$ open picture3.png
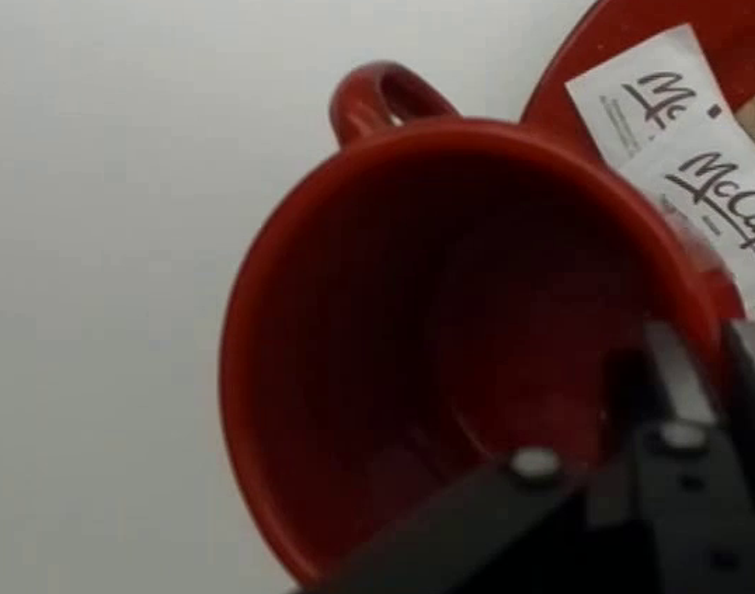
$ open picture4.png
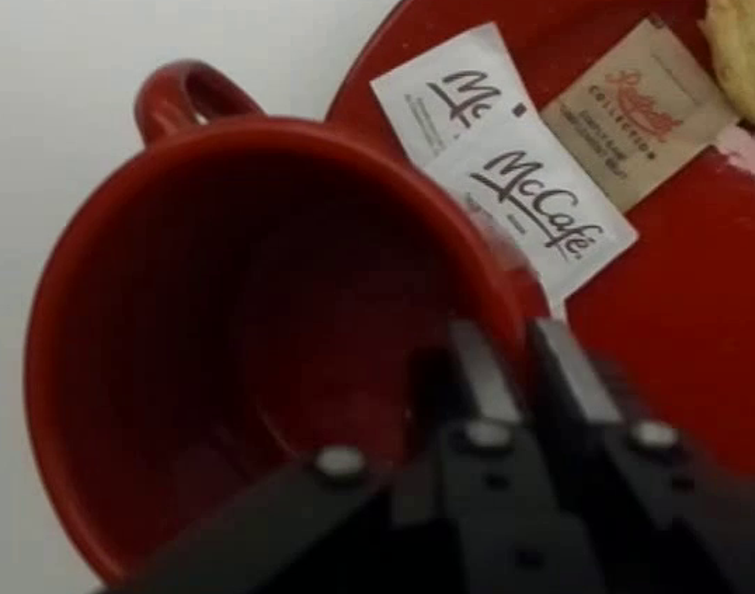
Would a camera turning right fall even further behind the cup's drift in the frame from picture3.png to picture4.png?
yes
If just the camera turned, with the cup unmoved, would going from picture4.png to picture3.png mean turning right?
no
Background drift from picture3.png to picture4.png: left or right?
left
